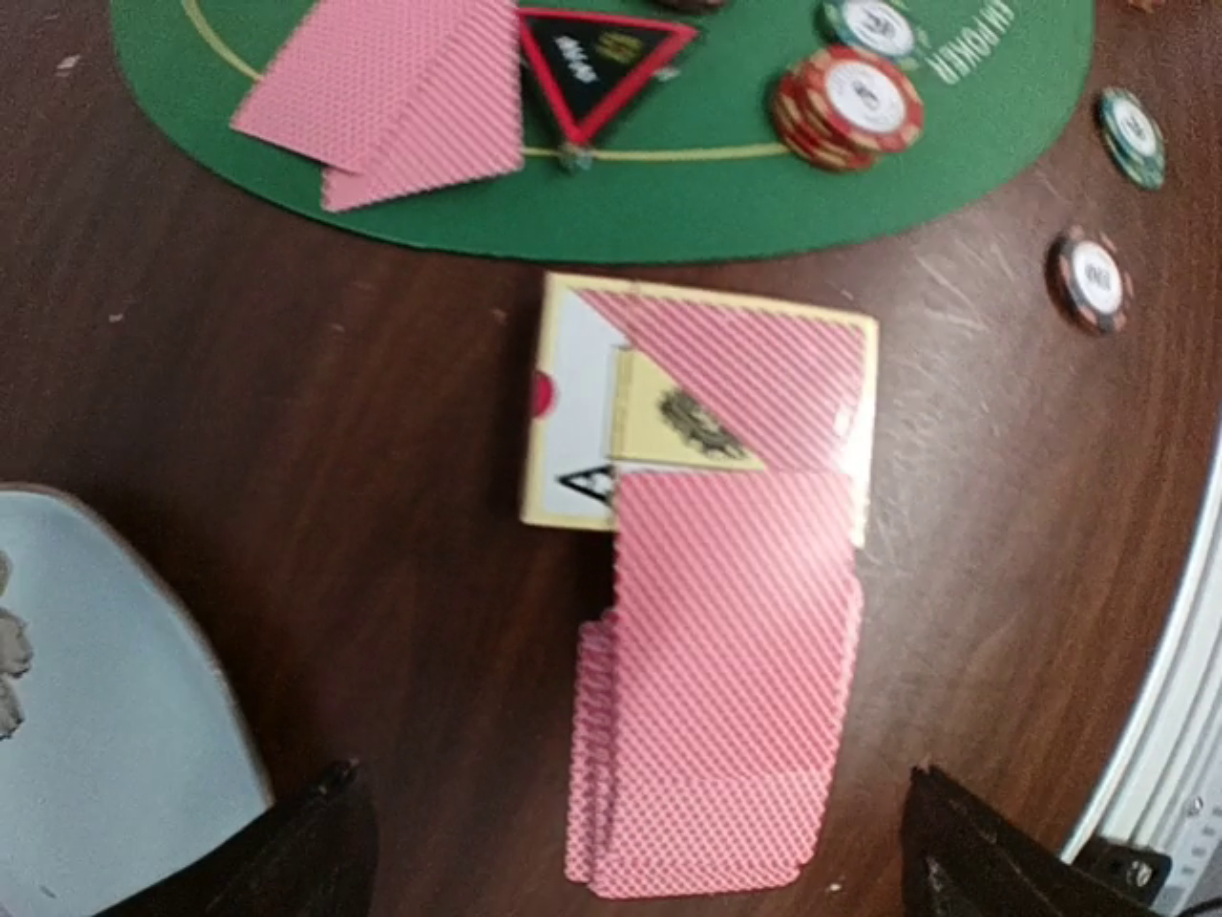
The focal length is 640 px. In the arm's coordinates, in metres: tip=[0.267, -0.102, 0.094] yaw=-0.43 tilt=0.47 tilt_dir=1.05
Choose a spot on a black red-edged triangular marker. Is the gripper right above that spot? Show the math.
Black red-edged triangular marker: pixel (592, 62)
Where the gripper would land: (621, 690)
Gap right in the picture ≈ -0.010 m
Gap up in the picture ≈ 0.182 m
Picture right, in the arm's axes = (cos(yaw), sin(yaw)) = (cos(-0.43), sin(-0.43)) = (0.909, -0.417)
Picture up, in the arm's axes = (-sin(yaw), cos(yaw)) = (0.417, 0.909)
Move = gap right × picture right + gap up × picture up = -0.010 × (0.909, -0.417) + 0.182 × (0.417, 0.909) = (0.067, 0.170) m
Target = tip + move = (0.267, -0.102) + (0.067, 0.170) = (0.334, 0.068) m
Length of the move = √(0.067² + 0.170²) = 0.183 m
Lined up (within 0.02 m)? 0.183 ≥ 0.02, so no
